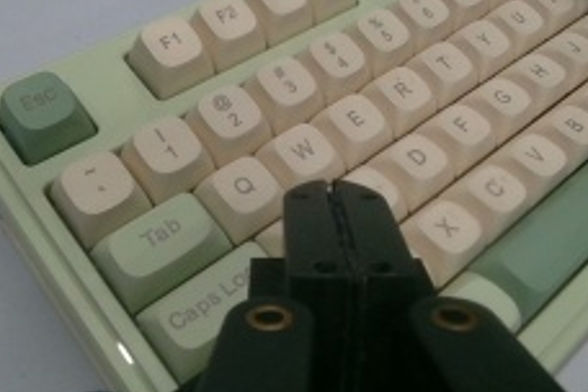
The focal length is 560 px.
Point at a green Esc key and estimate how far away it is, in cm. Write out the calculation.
Pixel: (45, 122)
Endpoints: (23, 78), (59, 150)
Size in pixels = sqrt((59 - 23)^2 + (150 - 78)^2) = 80 px
Physical size: about 1.9 cm
Depth = focal length * physical size / size in pixels = 560 * 1.9 / 80 = 13.3 cm
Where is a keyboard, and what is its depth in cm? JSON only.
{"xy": [416, 68], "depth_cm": 16.6}
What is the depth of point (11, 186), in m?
0.133
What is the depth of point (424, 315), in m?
0.071
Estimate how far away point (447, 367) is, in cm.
6.2
